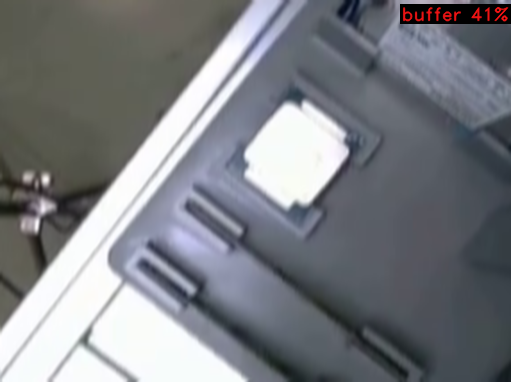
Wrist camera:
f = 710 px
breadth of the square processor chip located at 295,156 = 1.7 inches
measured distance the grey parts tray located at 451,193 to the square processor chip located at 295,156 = 3.3 inches
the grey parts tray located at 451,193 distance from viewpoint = 14.3 inches
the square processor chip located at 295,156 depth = 13.8 inches
